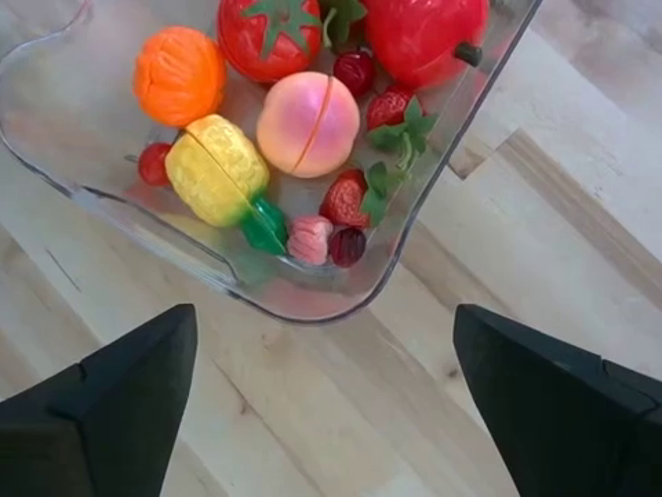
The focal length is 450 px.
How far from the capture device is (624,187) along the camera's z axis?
0.256 m

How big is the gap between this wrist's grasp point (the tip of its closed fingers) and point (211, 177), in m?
0.138

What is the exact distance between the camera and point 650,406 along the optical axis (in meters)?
0.065

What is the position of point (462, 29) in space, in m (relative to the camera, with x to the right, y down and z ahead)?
(0.062, -0.103, 0.216)

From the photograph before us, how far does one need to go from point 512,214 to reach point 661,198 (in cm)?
7.8

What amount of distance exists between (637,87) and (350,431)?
24.7 cm

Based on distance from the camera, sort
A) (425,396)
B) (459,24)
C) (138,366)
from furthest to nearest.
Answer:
(425,396)
(459,24)
(138,366)

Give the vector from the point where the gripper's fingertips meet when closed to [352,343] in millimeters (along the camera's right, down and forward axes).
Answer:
(10, 36, 149)

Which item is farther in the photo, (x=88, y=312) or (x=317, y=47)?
(x=88, y=312)

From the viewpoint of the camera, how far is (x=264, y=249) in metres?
0.249

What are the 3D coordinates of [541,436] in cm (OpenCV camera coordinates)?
(3.7, 3.3, 8.1)

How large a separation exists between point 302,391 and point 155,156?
0.156m

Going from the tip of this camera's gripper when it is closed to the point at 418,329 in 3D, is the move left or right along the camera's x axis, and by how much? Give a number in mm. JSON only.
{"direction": "right", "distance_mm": 47}

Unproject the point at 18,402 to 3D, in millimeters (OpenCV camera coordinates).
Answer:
(-42, 21, 58)

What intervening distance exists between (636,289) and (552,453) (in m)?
0.216

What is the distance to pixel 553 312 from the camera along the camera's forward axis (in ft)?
0.836

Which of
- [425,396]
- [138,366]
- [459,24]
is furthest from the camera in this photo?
[425,396]

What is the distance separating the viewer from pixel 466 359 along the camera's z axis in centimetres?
10.6

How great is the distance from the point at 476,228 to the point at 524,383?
0.598 feet

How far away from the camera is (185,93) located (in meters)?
0.221

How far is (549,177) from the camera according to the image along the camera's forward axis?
0.845 ft

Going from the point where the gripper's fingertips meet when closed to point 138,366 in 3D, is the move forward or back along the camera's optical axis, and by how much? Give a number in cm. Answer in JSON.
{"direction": "back", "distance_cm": 3.9}

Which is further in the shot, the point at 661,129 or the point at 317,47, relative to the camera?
the point at 661,129

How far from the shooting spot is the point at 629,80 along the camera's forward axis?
0.258 meters

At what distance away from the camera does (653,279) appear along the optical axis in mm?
253

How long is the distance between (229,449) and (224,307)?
83 millimetres
